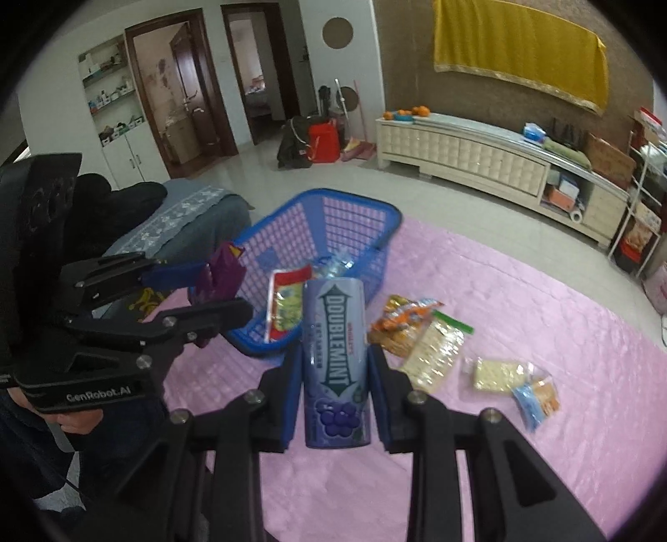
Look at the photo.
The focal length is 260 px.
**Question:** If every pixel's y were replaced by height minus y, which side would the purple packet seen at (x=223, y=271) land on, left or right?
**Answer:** left

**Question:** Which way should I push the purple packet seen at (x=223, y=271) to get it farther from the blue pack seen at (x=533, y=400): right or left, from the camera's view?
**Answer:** left

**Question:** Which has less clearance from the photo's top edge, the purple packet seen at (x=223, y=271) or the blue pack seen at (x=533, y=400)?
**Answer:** the purple packet

